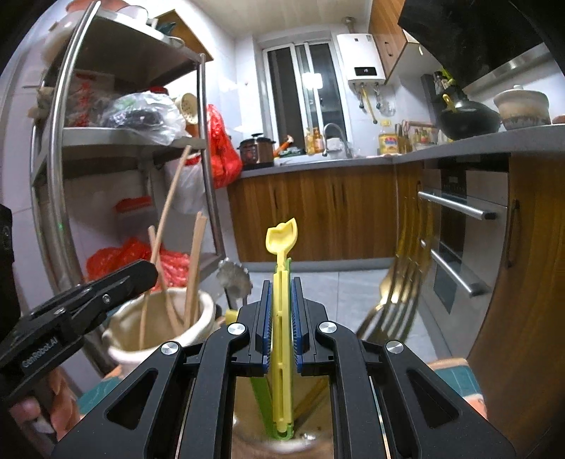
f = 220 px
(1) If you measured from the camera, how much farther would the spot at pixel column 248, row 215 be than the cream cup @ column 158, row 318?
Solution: About 145.2 centimetres.
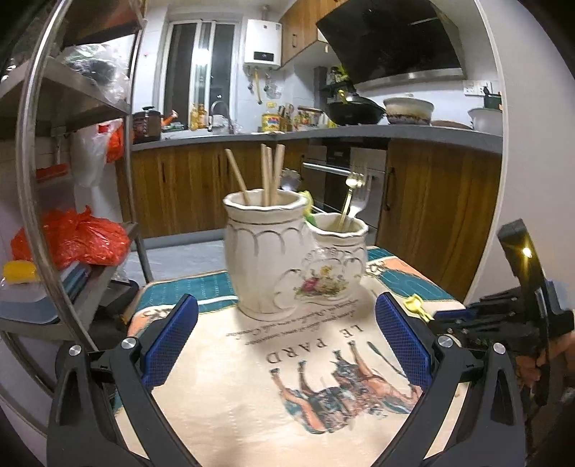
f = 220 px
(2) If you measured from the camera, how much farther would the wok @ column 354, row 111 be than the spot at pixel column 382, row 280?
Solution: About 70.3 centimetres.
